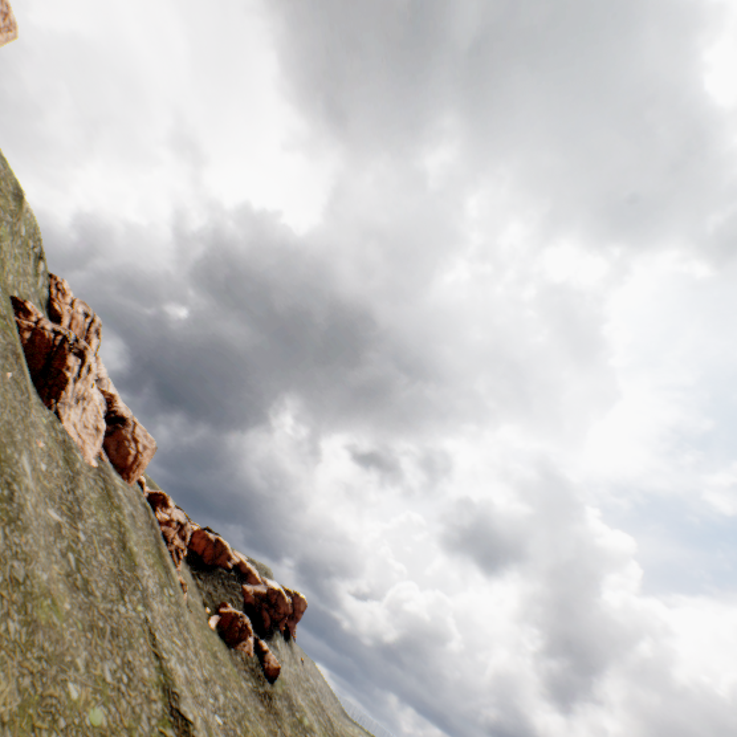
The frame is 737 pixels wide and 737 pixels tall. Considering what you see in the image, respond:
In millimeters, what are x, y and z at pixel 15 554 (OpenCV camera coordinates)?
(-20688, 10856, 26071)

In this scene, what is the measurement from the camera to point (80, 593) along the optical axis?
106ft

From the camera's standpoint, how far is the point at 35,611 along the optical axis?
85.1ft

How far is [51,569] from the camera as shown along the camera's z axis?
29.8 m

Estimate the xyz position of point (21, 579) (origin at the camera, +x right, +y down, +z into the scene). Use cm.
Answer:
(-2008, 1220, 2583)

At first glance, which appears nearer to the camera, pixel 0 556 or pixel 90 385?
pixel 0 556

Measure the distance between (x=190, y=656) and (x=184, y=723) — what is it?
35.9 ft

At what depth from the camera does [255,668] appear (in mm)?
61244

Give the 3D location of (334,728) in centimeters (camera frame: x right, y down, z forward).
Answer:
(-581, 6360, 7771)

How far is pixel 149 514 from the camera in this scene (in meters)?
54.3

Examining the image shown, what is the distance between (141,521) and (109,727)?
2503 centimetres

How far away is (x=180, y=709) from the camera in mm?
35443

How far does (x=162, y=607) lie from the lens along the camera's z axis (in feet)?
144

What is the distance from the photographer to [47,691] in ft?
79.3

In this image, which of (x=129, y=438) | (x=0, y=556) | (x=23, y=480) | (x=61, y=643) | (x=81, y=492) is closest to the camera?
(x=0, y=556)

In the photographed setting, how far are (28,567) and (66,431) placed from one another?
20.6 m

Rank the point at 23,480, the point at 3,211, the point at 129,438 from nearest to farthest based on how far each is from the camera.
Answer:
the point at 23,480
the point at 3,211
the point at 129,438

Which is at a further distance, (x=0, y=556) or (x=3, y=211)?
(x=3, y=211)

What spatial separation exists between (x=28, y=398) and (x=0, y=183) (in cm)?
2759

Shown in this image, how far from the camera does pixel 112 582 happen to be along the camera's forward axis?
121ft

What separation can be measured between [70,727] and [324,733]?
60305 millimetres

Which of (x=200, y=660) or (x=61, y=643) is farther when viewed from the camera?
(x=200, y=660)

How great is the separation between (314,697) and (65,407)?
68.4m
